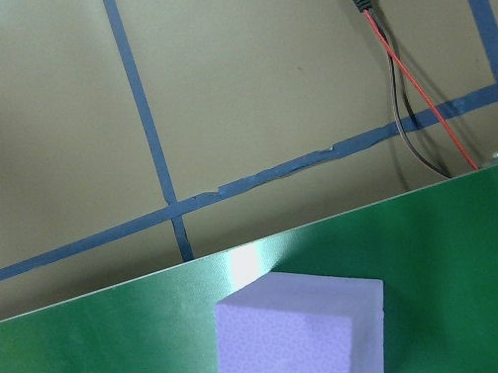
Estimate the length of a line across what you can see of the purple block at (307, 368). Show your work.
Actual size ≈ 7.9 cm
Opposite edges: (218, 368), (384, 368)
Size in the image = 384 − 218 = 166 px
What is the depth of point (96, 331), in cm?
29.1
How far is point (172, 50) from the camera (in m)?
0.33
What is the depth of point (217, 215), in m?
0.33
